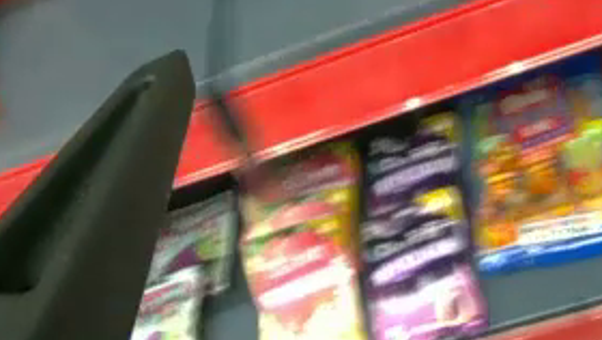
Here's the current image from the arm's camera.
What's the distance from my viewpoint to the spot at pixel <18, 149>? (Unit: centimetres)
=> 42 centimetres.
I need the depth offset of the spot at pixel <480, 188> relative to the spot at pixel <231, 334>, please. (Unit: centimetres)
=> -11 centimetres.
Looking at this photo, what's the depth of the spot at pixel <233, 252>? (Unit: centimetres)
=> 85 centimetres.
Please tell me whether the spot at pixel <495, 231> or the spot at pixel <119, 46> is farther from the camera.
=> The spot at pixel <495, 231>.
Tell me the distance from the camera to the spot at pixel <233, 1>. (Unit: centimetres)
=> 40 centimetres.
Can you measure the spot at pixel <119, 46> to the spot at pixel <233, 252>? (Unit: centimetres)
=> 45 centimetres.
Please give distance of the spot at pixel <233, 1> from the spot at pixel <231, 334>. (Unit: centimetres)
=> 49 centimetres.
